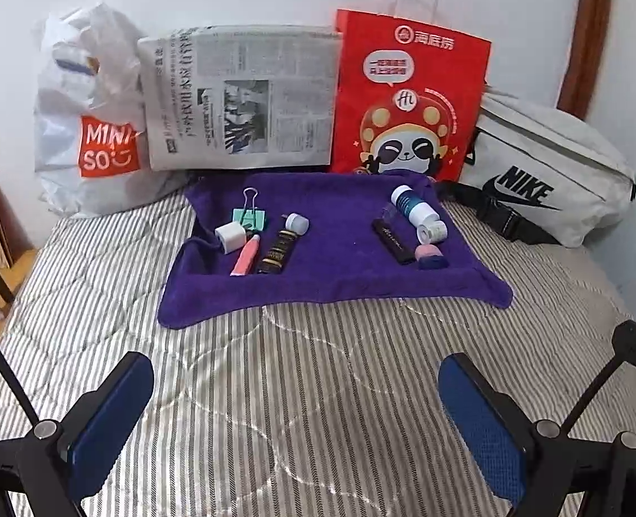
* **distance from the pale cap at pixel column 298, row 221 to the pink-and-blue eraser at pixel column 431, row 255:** 6.7 inches
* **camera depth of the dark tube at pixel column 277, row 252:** 15.5 inches
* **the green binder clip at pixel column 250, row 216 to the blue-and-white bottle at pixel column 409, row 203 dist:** 8.6 inches
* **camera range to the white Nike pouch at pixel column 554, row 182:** 17.6 inches
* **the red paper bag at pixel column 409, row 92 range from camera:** 17.6 inches
